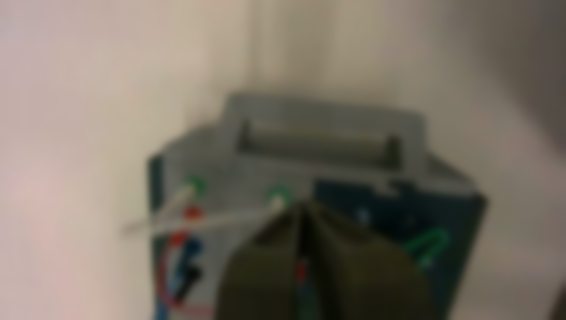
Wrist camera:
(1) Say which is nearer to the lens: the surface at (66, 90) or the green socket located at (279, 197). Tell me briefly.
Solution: Should be the green socket located at (279, 197).
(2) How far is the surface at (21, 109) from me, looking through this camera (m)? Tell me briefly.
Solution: Close to 0.275 m.
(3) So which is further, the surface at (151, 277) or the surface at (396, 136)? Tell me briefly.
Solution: Farther: the surface at (151, 277)
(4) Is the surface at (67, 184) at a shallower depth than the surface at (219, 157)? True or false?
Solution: False.
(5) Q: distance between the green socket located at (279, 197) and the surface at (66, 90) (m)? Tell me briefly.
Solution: Estimated: 0.235 m.
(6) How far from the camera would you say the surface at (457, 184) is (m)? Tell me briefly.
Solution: It's about 0.176 m away.
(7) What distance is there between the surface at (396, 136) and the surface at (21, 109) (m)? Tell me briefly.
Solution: Straight line: 0.337 m.
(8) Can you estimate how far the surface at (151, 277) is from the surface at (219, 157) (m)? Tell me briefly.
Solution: About 0.222 m, straight-line.
